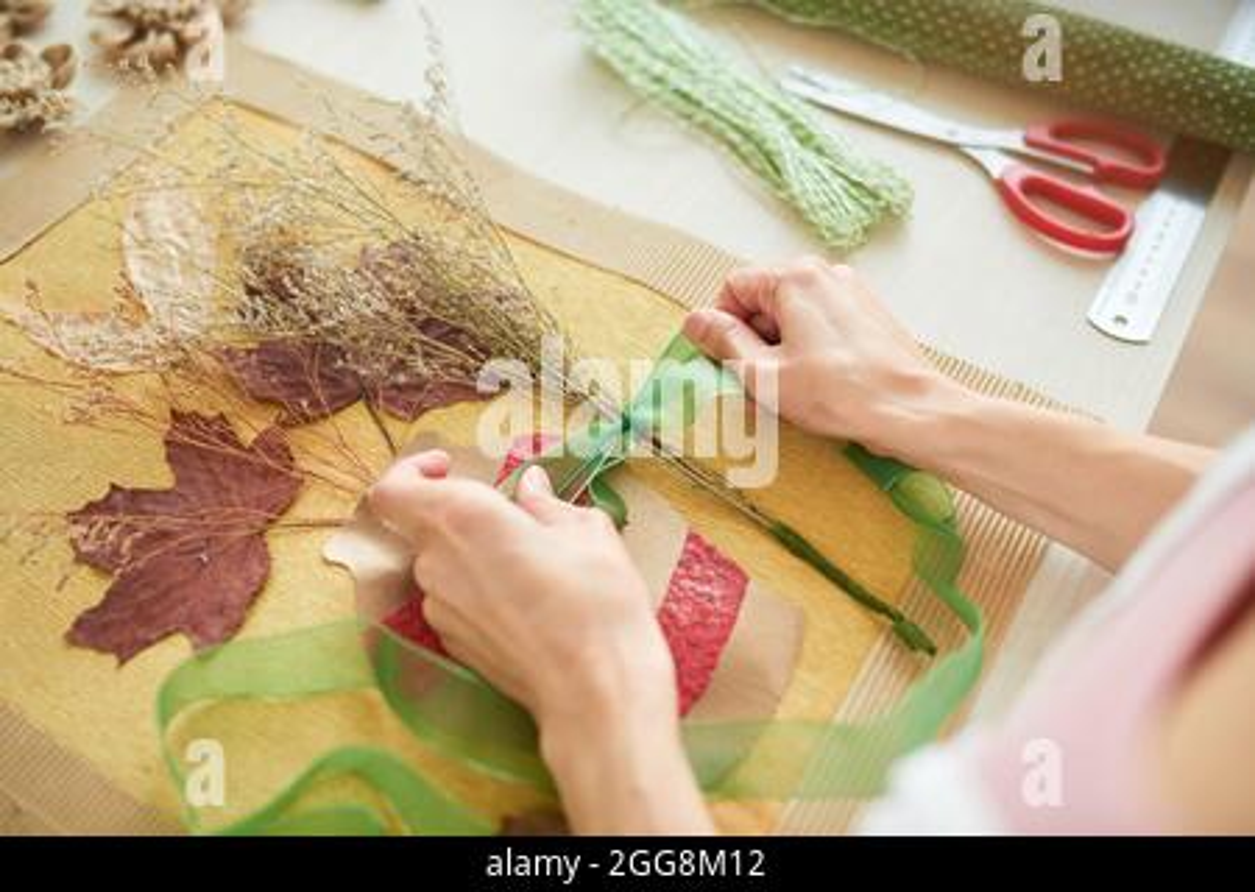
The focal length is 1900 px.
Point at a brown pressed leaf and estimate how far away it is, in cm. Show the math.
Pixel: (344, 366)
Edge pixels: (224, 352), (489, 394)
Apparent size = √((489 - 224)² + (394 - 352)²) = 268 px
Real size ≈ 13.0 cm
Depth = focal length · real size / apparent size = 1900 · 13.0 / 268 = 92.2 cm
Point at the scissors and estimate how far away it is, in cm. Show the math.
Pixel: (1013, 146)
Edge pixels: (782, 79), (1153, 188)
Apparent size = √((1153 - 782)² + (188 - 79)²) = 387 px
Real size ≈ 20.8 cm
Depth = focal length · real size / apparent size = 1900 · 20.8 / 387 = 102.1 cm
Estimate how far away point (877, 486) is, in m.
0.89
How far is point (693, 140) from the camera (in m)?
1.04
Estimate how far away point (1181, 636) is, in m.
0.65
